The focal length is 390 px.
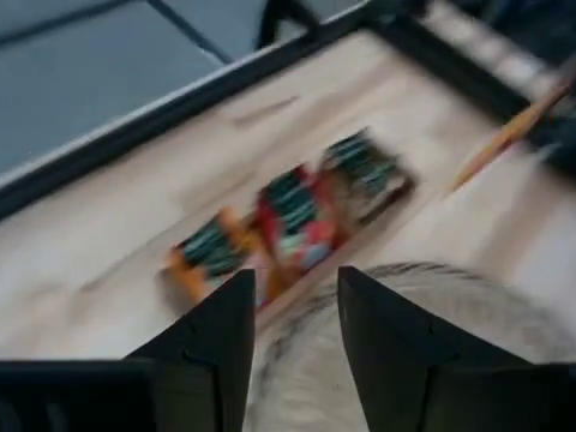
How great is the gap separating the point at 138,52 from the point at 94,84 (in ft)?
0.841

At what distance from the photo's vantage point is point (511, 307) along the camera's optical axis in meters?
0.390

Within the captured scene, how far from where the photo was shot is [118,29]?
160.0 centimetres

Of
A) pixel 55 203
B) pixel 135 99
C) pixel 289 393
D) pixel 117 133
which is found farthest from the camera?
pixel 135 99

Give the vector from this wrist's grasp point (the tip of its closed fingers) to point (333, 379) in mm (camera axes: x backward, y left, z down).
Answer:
(-207, -33, 113)

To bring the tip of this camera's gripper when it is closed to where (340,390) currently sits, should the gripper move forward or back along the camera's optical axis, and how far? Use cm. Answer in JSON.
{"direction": "forward", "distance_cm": 20.5}

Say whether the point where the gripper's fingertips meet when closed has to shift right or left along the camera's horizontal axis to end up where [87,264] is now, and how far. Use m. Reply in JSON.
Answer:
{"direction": "left", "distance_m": 0.175}

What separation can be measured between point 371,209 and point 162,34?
1.629 metres

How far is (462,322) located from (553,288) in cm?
12.6

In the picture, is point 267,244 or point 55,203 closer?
point 267,244

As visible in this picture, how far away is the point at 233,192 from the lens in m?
0.391

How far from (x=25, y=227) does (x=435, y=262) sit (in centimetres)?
38.7

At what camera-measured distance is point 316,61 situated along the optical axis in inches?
20.72

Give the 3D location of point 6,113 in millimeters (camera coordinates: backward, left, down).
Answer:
(-1263, 962, -352)

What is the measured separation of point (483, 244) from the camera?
0.429m

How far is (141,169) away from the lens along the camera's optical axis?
14.93 inches

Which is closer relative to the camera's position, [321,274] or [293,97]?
[321,274]

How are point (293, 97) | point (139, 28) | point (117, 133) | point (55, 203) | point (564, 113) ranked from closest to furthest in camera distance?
point (55, 203) → point (117, 133) → point (293, 97) → point (564, 113) → point (139, 28)

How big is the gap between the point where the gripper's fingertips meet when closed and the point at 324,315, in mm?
244

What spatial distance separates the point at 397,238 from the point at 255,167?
166mm

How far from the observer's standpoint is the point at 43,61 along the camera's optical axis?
1414 mm

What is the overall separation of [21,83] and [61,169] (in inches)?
52.08

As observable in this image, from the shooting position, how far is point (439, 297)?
379 mm

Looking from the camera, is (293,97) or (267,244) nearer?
(267,244)

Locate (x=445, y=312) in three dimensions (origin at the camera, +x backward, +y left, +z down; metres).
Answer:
(-0.372, -0.148, 0.091)

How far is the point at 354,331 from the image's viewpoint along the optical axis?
92mm

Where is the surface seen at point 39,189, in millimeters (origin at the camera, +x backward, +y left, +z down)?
(-331, 222, -24)
